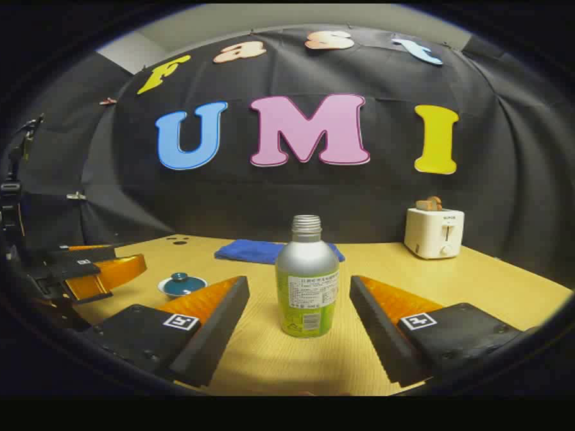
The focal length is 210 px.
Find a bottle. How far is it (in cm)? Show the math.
Pixel: (306, 277)
Opposite edges: (276, 276), (339, 276)
Apparent size = 339 - 276 = 63 px
Actual size ≈ 6.4 cm
Distance from the camera = focal length · actual size / apparent size = 210 · 6.4 / 63 = 21.3 cm
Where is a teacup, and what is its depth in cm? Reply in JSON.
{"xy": [181, 284], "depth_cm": 27.8}
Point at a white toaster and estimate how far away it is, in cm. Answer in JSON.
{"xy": [434, 232], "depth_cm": 45.6}
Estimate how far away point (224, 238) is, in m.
0.767
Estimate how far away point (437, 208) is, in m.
0.513
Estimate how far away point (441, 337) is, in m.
0.055
